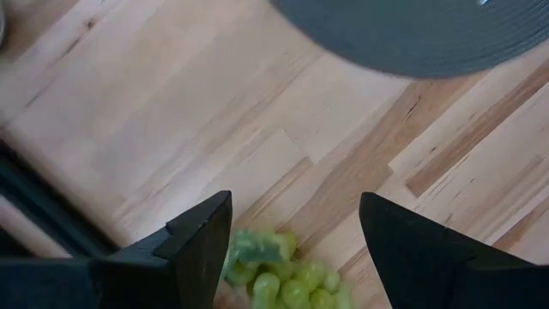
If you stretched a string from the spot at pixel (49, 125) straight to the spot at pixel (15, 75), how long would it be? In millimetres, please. 44 mm
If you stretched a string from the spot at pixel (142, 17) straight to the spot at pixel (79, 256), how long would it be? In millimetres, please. 196 mm
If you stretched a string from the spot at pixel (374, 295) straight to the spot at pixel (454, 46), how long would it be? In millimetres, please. 236 mm
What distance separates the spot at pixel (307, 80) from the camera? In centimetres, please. 23.1 cm
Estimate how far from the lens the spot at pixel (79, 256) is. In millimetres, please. 221 mm
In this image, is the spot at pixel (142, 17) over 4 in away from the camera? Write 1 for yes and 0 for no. 1
